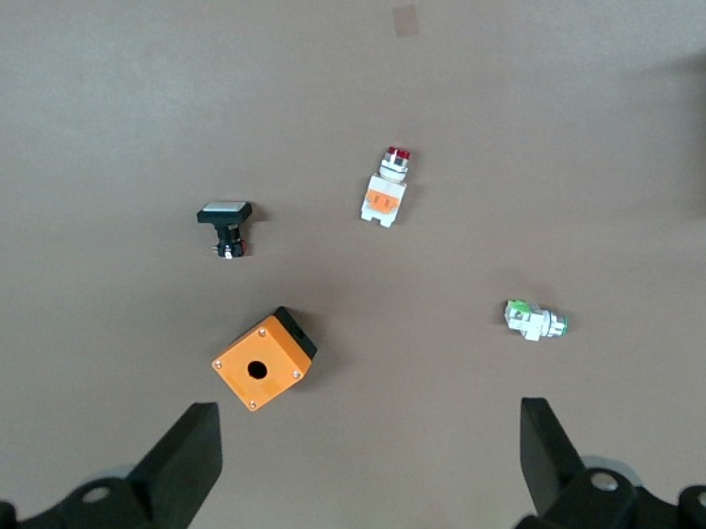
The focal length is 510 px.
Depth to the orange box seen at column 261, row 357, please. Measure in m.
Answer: 0.538
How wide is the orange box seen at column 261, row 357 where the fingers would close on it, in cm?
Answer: 9.6
